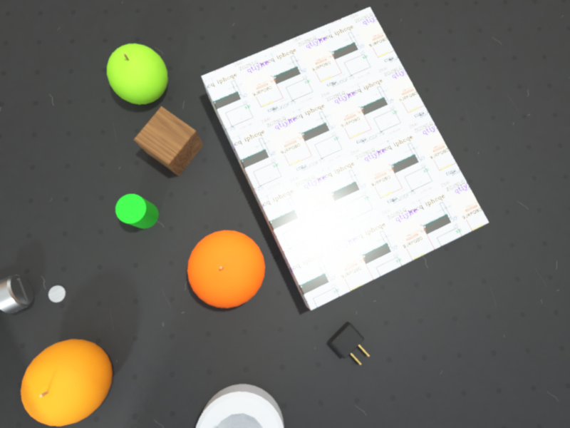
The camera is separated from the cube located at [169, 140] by 0.407 m.
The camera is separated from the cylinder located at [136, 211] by 0.397 m.
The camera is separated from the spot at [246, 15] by 0.487 m.
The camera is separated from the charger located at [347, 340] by 0.409 m.
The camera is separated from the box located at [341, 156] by 0.406 m.
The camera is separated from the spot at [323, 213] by 0.395 m.
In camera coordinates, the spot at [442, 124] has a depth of 0.473 m.
